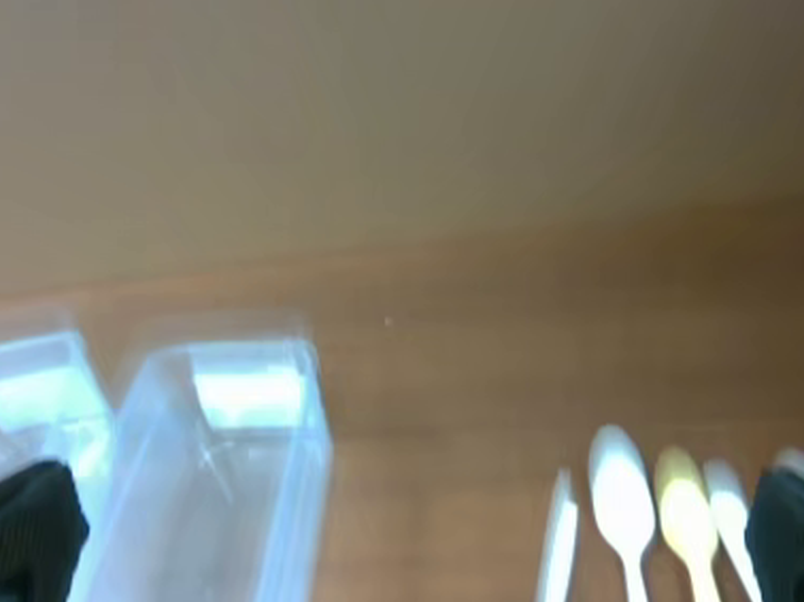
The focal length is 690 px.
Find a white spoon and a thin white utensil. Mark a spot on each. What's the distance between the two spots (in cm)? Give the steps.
White spoon: pixel (620, 490), depth ≈ 46.8 cm
Thin white utensil: pixel (685, 513), depth ≈ 44.9 cm
Difference in the image plane ≈ 3.8 cm
Depth difference = 46.8 - 44.9 = 1.9 cm
Distance = √(difference in the image plane² + depth difference²) = √(3.8² + 1.9²) = 4.2 cm
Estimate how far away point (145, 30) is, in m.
0.559
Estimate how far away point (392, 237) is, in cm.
71.6
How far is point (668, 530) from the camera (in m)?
0.443
